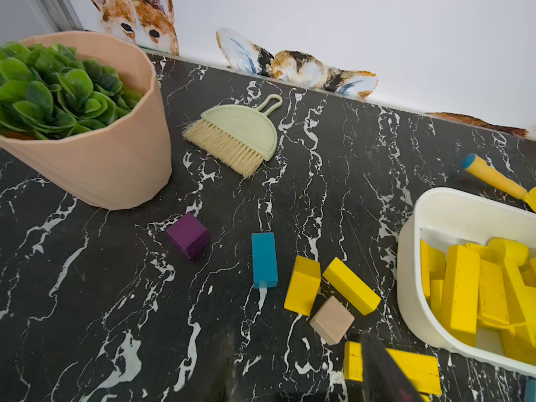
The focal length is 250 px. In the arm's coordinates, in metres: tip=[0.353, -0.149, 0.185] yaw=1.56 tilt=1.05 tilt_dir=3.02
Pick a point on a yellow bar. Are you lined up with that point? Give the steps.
Yellow bar: pixel (358, 293)
Where the gripper would land, going straight down: (265, 366)
Offset right in the picture: about 0.087 m
Offset up in the picture: about 0.058 m
Picture right, in the arm's axes = (cos(yaw), sin(yaw)) = (cos(1.56), sin(1.56)) = (0.011, 1.000)
Picture up, in the arm's axes = (-sin(yaw), cos(yaw)) = (-1.000, 0.011)
Move = offset right * picture right + offset up * picture up = 0.087 * (0.011, 1.000) + 0.058 * (-1.000, 0.011) = (-0.057, 0.088) m
Target = tip + move = (0.353, -0.149) + (-0.057, 0.088) = (0.296, -0.061) m
Length of the move = sqrt((-0.057)^2 + 0.088^2) = 0.105 m
Lined up (within 0.02 m)? 0.105 >= 0.02, so no
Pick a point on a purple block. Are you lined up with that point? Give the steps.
Purple block: pixel (188, 234)
Where the gripper would land, going straight down: (265, 366)
Offset right in the picture: about -0.088 m
Offset up in the picture: about 0.108 m
Picture right, in the arm's axes = (cos(yaw), sin(yaw)) = (cos(1.56), sin(1.56)) = (0.011, 1.000)
Picture up, in the arm's axes = (-sin(yaw), cos(yaw)) = (-1.000, 0.011)
Move = offset right * picture right + offset up * picture up = -0.088 * (0.011, 1.000) + 0.108 * (-1.000, 0.011) = (-0.109, -0.087) m
Target = tip + move = (0.353, -0.149) + (-0.109, -0.087) = (0.244, -0.236) m
Length of the move = sqrt((-0.109)^2 + (-0.087)^2) = 0.139 m
Lined up (within 0.02 m)? 0.139 >= 0.02, so no
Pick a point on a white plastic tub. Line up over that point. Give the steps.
White plastic tub: pixel (453, 217)
Where the gripper would land, going straight down: (265, 366)
Offset right in the picture: about 0.220 m
Offset up in the picture: about 0.148 m
Picture right, in the arm's axes = (cos(yaw), sin(yaw)) = (cos(1.56), sin(1.56)) = (0.011, 1.000)
Picture up, in the arm's axes = (-sin(yaw), cos(yaw)) = (-1.000, 0.011)
Move = offset right * picture right + offset up * picture up = 0.220 * (0.011, 1.000) + 0.148 * (-1.000, 0.011) = (-0.146, 0.222) m
Target = tip + move = (0.353, -0.149) + (-0.146, 0.222) = (0.207, 0.073) m
Length of the move = sqrt((-0.146)^2 + 0.222^2) = 0.266 m
Lined up already (within 0.02 m)? 0.266 >= 0.02, so no
